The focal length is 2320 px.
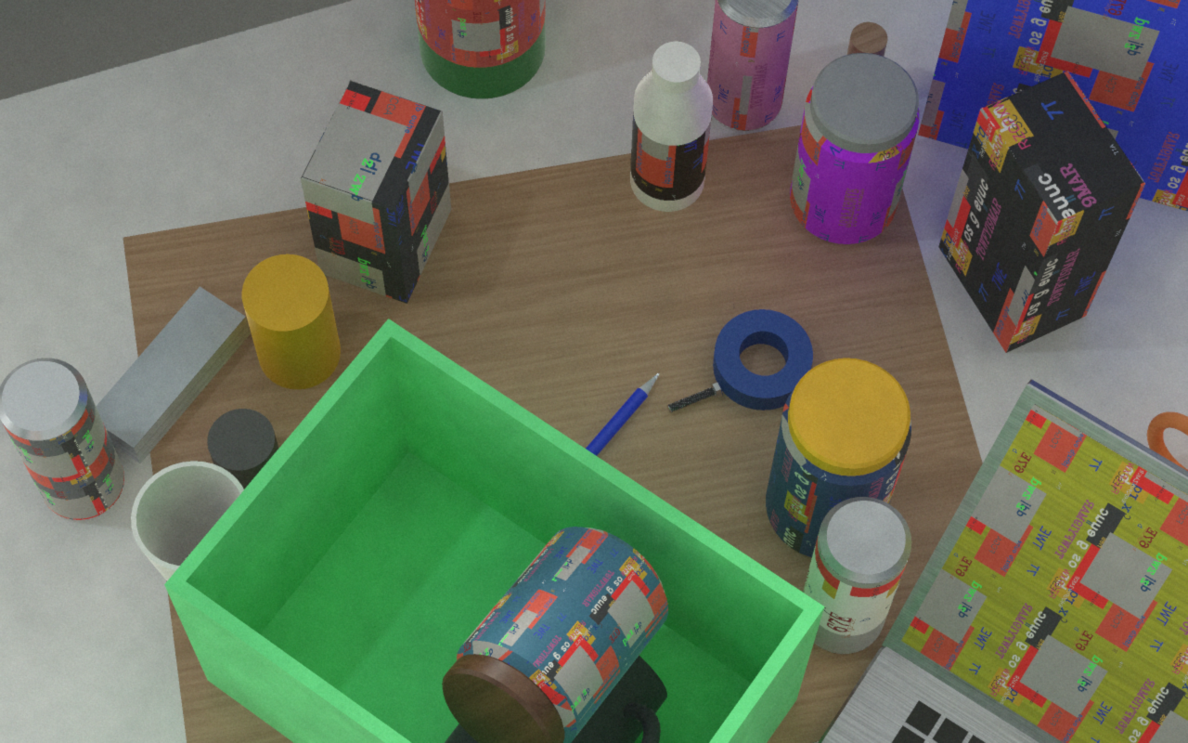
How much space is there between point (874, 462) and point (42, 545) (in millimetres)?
527

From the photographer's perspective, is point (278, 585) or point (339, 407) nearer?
point (339, 407)

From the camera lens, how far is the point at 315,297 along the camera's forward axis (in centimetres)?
143.8

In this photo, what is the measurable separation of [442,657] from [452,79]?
408 mm

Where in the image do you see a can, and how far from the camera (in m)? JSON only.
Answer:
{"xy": [750, 60], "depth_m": 1.509}

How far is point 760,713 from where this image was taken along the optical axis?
128.9 centimetres

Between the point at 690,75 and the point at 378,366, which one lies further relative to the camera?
the point at 690,75

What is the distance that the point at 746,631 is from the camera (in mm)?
1350

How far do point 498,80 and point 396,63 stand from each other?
80 millimetres

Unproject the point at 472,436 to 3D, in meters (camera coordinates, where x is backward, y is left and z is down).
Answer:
(-1.381, 0.072, 0.038)

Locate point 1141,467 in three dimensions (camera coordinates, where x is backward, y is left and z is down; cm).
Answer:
(-129.8, -30.6, 5.4)

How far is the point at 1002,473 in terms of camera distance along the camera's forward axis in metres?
1.340

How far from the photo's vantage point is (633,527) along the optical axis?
133.2 centimetres

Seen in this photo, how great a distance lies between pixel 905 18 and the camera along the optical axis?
1634mm

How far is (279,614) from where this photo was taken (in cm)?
143.6

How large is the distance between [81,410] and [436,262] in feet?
0.950

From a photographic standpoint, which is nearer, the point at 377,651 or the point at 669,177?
the point at 377,651

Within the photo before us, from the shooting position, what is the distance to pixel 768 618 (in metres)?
1.309
